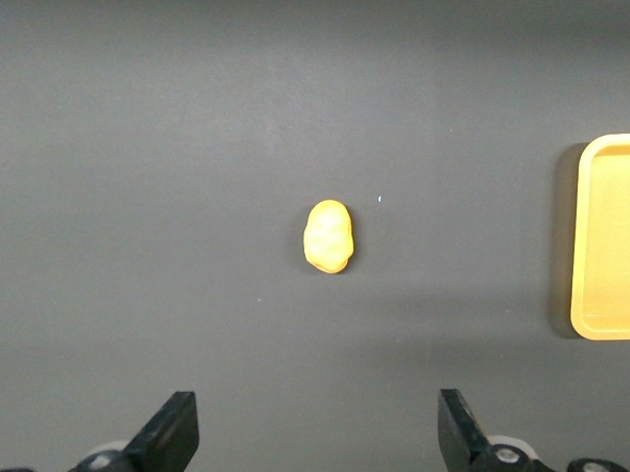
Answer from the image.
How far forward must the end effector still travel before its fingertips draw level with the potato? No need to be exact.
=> 14 inches
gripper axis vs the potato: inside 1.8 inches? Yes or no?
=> no
